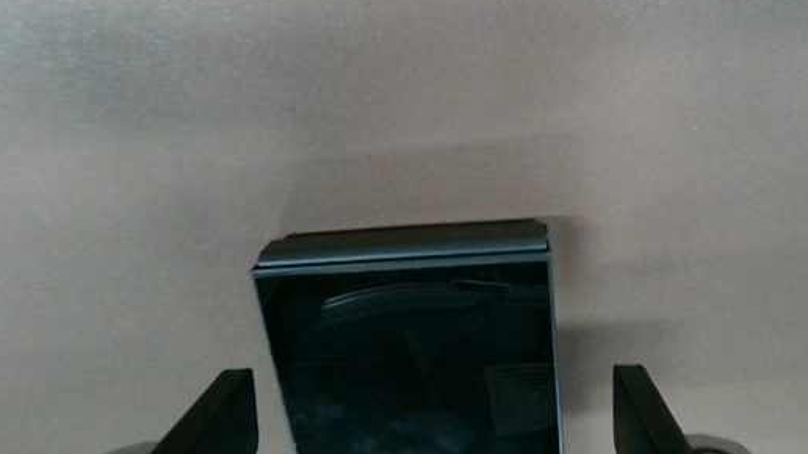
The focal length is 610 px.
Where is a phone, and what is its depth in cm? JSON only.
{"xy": [411, 334], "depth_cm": 14.4}
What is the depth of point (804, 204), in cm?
14.6
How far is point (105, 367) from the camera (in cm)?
17.1
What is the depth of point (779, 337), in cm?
15.7
